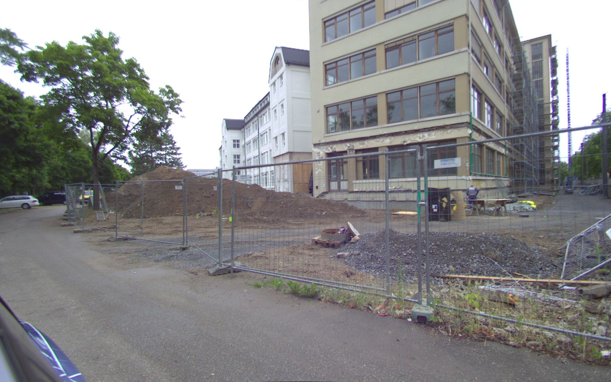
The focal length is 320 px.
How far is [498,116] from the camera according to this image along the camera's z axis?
111 feet

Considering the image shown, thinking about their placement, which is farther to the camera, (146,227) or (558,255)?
(146,227)

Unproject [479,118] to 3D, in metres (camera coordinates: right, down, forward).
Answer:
(14.65, -5.70, 26.04)

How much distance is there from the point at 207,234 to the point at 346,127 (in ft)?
79.7

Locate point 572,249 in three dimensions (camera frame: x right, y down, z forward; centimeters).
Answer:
(565, 119, 660)

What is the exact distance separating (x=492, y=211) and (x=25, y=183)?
5137 centimetres

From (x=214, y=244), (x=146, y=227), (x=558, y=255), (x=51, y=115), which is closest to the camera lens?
(x=558, y=255)

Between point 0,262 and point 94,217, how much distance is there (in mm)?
11974

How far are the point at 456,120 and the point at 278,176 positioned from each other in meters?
27.6

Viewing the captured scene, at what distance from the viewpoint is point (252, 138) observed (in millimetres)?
71777

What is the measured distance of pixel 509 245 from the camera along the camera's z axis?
6.00 m

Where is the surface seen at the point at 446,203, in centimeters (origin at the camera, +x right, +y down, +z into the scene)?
(644, 59, 1398)

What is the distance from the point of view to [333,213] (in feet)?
57.1

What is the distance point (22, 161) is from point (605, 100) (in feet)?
168

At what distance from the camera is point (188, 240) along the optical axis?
36.5 feet

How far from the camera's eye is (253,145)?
72.9m

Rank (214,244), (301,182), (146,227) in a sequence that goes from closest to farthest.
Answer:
(214,244) → (146,227) → (301,182)

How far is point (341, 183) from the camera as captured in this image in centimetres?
2817

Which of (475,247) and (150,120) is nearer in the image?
(475,247)

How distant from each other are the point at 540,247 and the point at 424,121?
1762 cm

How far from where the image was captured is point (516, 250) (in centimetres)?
581

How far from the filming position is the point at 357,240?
762 cm
